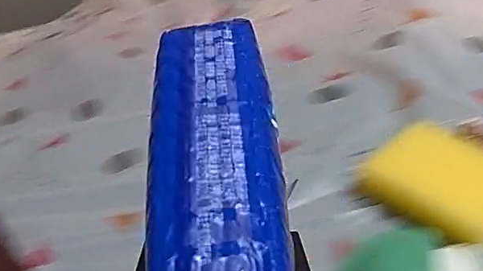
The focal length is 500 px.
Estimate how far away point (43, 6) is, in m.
1.02
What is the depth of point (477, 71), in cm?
42.1
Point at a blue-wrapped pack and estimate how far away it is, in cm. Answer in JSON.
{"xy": [221, 265], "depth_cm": 7.8}
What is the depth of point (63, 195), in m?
0.41
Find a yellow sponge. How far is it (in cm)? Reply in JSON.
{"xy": [431, 175], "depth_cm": 29.8}
